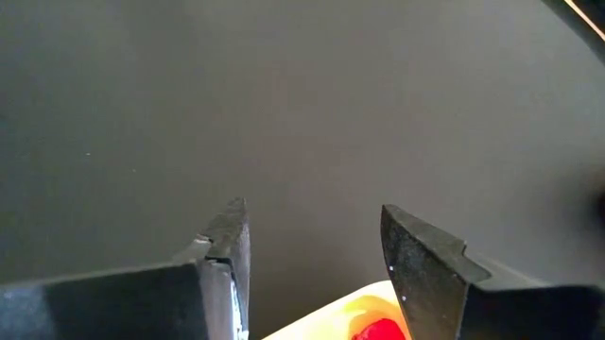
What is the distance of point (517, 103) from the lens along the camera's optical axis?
27.0 cm

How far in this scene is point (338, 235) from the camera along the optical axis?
237 millimetres

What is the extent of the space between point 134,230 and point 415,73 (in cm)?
27.2

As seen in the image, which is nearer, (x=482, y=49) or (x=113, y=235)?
(x=113, y=235)

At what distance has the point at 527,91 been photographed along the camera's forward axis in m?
0.27

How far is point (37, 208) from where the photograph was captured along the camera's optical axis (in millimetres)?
241

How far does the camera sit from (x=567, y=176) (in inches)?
9.90

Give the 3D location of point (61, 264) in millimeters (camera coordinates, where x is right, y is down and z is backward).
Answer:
(-181, 71, -229)

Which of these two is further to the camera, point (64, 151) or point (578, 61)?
point (578, 61)

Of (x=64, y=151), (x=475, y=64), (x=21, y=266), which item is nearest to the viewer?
(x=21, y=266)

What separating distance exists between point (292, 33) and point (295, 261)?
206 millimetres

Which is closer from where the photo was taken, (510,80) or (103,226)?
(103,226)

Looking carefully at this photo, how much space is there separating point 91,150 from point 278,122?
158 mm

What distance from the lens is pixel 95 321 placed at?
0.04 metres

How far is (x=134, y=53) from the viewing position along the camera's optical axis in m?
0.28

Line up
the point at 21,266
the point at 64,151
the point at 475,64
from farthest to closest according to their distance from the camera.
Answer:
the point at 475,64 > the point at 64,151 > the point at 21,266

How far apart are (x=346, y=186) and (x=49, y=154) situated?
248 mm

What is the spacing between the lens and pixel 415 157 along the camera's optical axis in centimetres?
25.5

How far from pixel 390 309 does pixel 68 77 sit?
0.33 meters

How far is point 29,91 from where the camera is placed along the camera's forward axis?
0.887 ft

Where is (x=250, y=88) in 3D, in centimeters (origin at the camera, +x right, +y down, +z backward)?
(-4.6, -7.3, -27.2)

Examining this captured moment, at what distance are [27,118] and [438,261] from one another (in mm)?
337

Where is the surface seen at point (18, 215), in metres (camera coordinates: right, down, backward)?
(-0.223, 0.036, -0.239)
